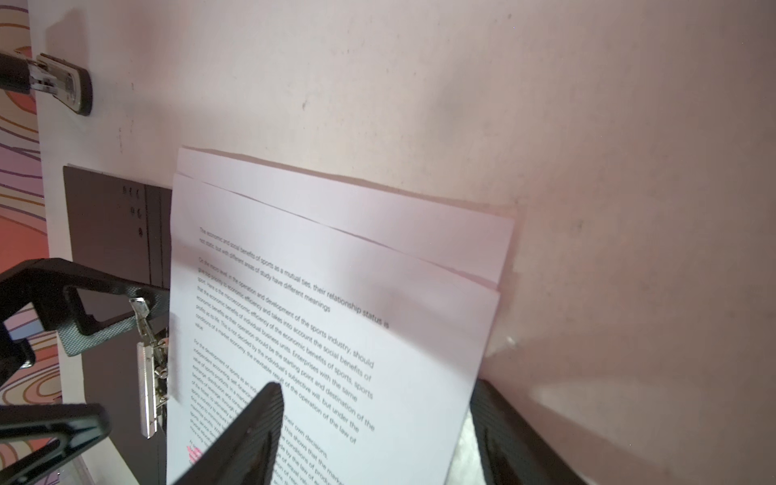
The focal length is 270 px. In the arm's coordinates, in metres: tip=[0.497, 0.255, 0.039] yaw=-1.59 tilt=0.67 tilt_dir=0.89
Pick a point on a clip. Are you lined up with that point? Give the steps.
Clip: pixel (148, 378)
Where the gripper would land if lowered straight down: (397, 369)
Error right in the image ≈ -0.195 m
Error up in the image ≈ -0.053 m
Image right, in the arm's axes = (cos(yaw), sin(yaw)) = (cos(-1.59), sin(-1.59)) = (-0.019, -1.000)
Image up, in the arm's axes = (-sin(yaw), cos(yaw)) = (1.000, -0.019)
Move = error right × image right + error up × image up = -0.195 × (-0.019, -1.000) + (-0.053) × (1.000, -0.019) = (-0.049, 0.196) m
New position = tip + move = (0.497, 0.255) + (-0.049, 0.196) = (0.448, 0.451) m
Distance to move = √((-0.049)² + 0.196²) = 0.202 m
Lined up (within 0.02 m)? 0.202 ≥ 0.02, so no
